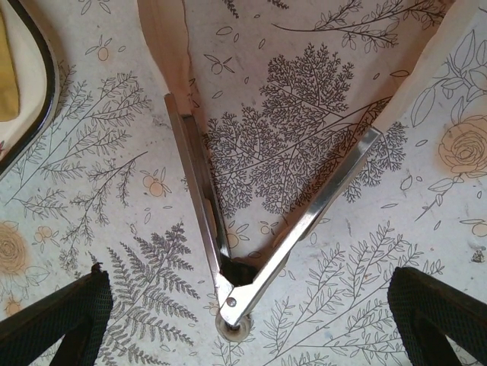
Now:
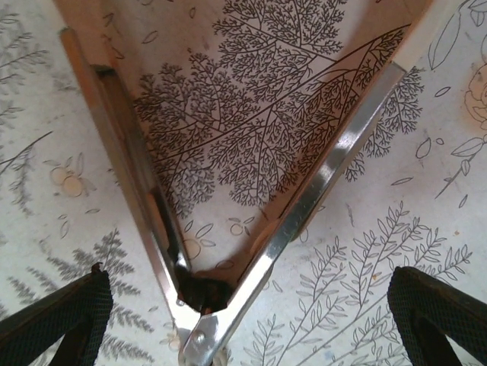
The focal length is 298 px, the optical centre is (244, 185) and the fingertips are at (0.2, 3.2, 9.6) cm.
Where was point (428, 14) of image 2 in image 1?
[399, 92]
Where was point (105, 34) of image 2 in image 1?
[189, 93]
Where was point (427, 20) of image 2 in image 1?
[398, 95]
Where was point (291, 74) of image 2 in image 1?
[311, 124]
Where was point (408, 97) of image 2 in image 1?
[395, 145]
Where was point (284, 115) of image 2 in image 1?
[304, 152]
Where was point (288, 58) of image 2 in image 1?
[309, 113]
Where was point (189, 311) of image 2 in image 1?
[227, 283]
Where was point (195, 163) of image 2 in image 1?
[240, 180]
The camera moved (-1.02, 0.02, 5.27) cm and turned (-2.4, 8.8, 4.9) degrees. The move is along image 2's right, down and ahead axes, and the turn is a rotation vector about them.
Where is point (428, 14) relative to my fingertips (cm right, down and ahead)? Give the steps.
In image 1: (399, 92)
Lens distortion: small
With the camera's turn undone = (399, 92) rotated by (2.4, -8.8, -4.9) degrees = (338, 74)
Shift in x = 338 − 428 = -90 px
Pixels from centre = 338 − 244 = 94 px
Depth = (focal length × move right − pixels from centre × move ahead) ÷ shift = (298 × (-1.02) − 94 × 5.27) ÷ (-90) = (-303.96 − 495.38) ÷ (-90) = -799.34 ÷ (-90) = 8.9 cm
Right of the camera ≈ 5.6 cm
Down from the camera ≈ -5.2 cm
From the fingertips = (right, down, depth) − fingertips = (5.6, -5.2, 8.9) − (0.2, 3.2, 9.6) = (5.4, -8.4, -0.7) cm
Between the fingers? no
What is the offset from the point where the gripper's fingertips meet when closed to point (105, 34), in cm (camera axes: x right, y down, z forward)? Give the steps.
In image 1: (189, 93)
Lens distortion: small
With the camera's turn undone = (189, 93) rotated by (2.4, -8.8, -4.9) degrees = (130, 82)
Shift in y = 82 − 34 = 48 px
Pixels from centre = 82 − 185 = -103 px
Depth = (focal length × move down − pixels from centre × move ahead) ÷ shift = (298 × 0.02 − (-103) × 5.27) ÷ 48 = (5.96 − (-542.81)) ÷ 48 = 548.77 ÷ 48 = 11.4 cm
Right of the camera = (x − centre x) × depth ÷ focal length = (105 − 244) × 11.4 ÷ 298 = -5.3 cm
Down from the camera = (y − centre y) × depth ÷ focal length = (34 − 185) × 11.4 ÷ 298 = -5.8 cm
From the fingertips = (right, down, depth) − fingertips = (-5.3, -5.8, 11.4) − (0.2, 3.2, 9.6) = (-5.5, -9.0, 1.8) cm
Between the fingers? no
